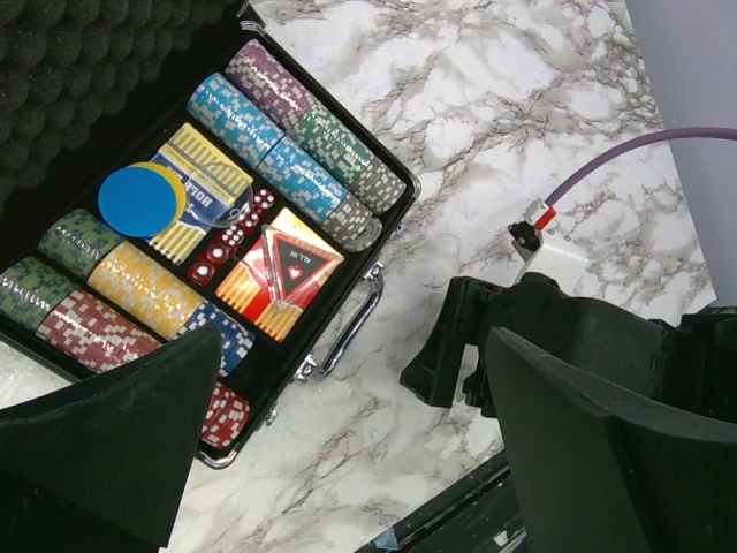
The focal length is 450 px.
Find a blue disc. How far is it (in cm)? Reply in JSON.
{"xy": [136, 201], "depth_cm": 31.6}
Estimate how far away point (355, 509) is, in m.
0.41
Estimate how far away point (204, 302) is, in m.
0.33
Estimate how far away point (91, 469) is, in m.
0.08
